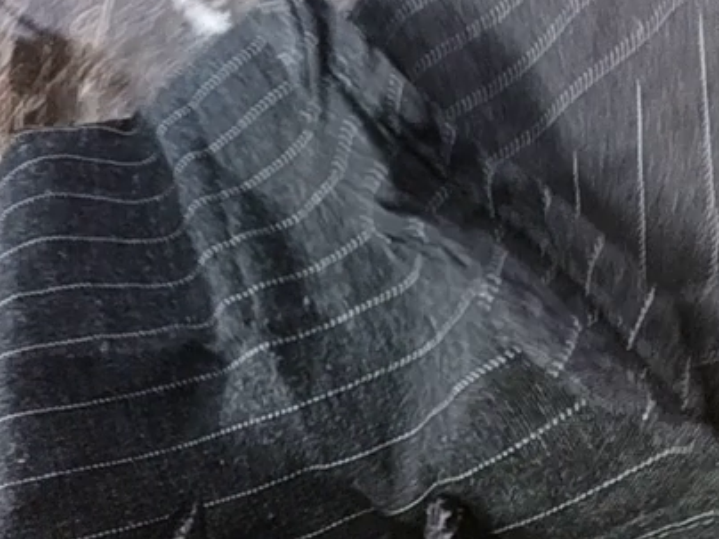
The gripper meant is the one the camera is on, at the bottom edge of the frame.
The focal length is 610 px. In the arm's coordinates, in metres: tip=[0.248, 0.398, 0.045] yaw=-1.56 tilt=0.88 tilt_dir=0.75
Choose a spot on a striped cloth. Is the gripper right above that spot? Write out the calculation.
Striped cloth: pixel (522, 237)
Spot straight below the gripper: (323, 522)
Offset right in the image ~ 0.029 m
Offset up in the image ~ 0.049 m
Image right, in the arm's axes = (cos(yaw), sin(yaw)) = (cos(-1.56), sin(-1.56)) = (0.011, -1.000)
Image up, in the arm's axes = (-sin(yaw), cos(yaw)) = (1.000, 0.011)
Move = offset right * image right + offset up * image up = 0.029 * (0.011, -1.000) + 0.049 * (1.000, 0.011) = (0.049, -0.028) m
Goal = tip + move = (0.248, 0.398) + (0.049, -0.028) = (0.297, 0.370) m
Distance to move = sqrt(0.049**2 + (-0.028)**2) = 0.056 m
Lined up (within 0.02 m)? 0.056 >= 0.02, so no
